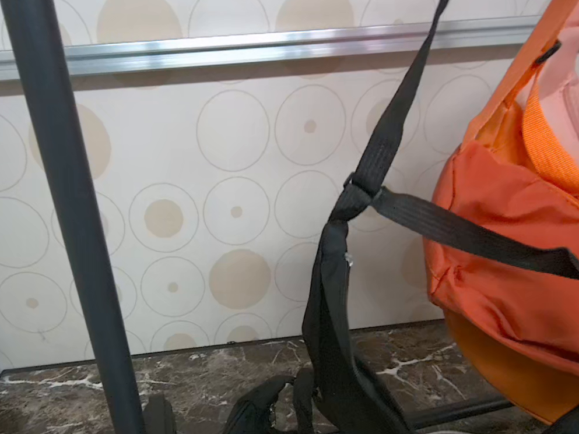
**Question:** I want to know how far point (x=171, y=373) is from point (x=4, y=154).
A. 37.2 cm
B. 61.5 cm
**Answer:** A. 37.2 cm

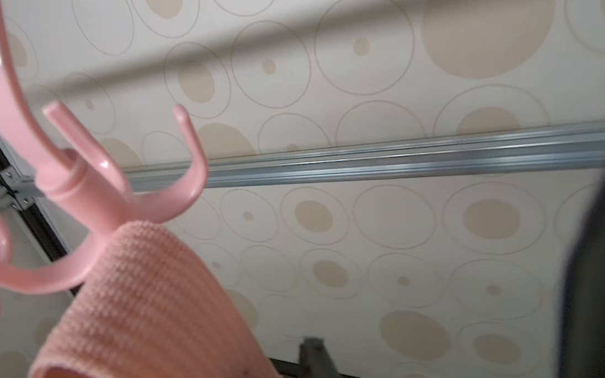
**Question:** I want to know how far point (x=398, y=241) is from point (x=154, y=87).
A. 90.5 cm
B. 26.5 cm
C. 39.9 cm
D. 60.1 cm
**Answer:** C. 39.9 cm

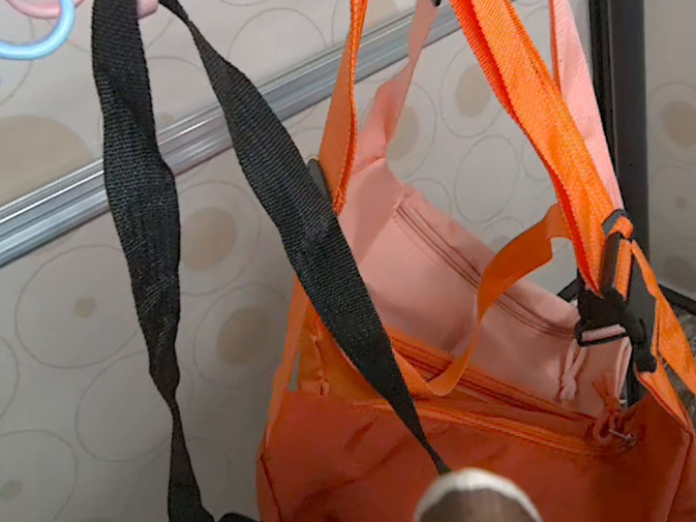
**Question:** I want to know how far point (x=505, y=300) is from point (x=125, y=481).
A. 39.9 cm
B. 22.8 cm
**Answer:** A. 39.9 cm

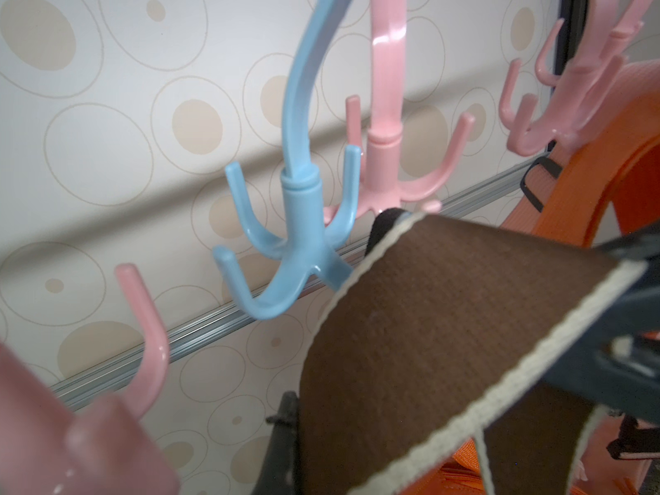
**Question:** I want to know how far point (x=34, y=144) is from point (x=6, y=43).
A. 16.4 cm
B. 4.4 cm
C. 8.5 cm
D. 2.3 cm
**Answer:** C. 8.5 cm

